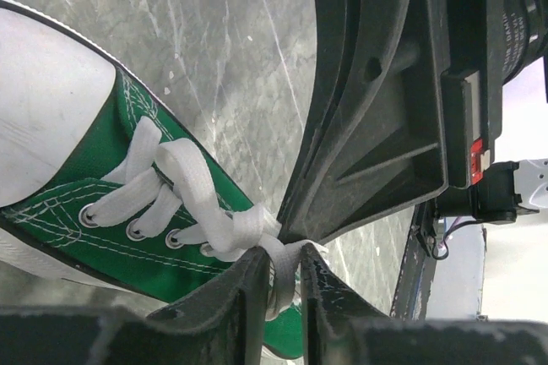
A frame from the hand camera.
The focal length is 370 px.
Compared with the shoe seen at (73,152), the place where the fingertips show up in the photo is lower.
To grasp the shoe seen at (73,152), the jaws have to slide left.
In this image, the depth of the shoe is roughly 0.124 m.
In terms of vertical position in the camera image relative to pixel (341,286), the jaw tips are further up.
